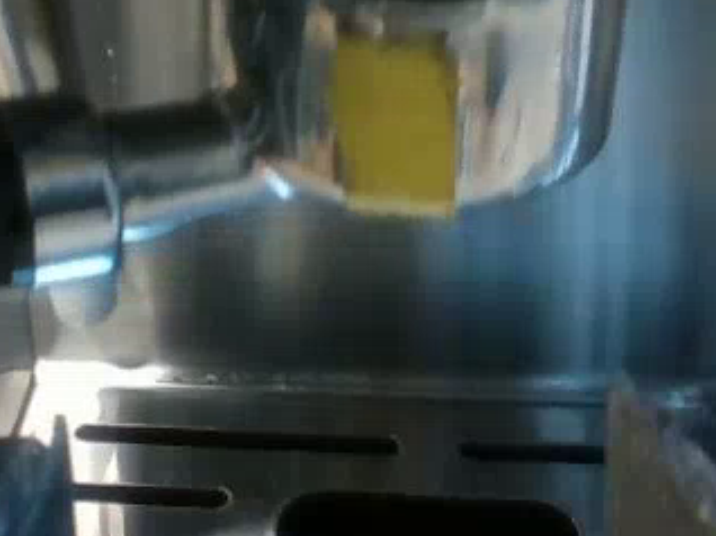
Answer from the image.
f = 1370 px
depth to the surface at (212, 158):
190 mm
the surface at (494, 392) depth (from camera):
288 mm
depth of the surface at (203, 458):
276 mm
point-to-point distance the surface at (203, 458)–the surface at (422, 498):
44 mm
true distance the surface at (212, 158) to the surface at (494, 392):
117 mm
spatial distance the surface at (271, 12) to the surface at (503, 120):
33 mm
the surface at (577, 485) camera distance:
268 mm
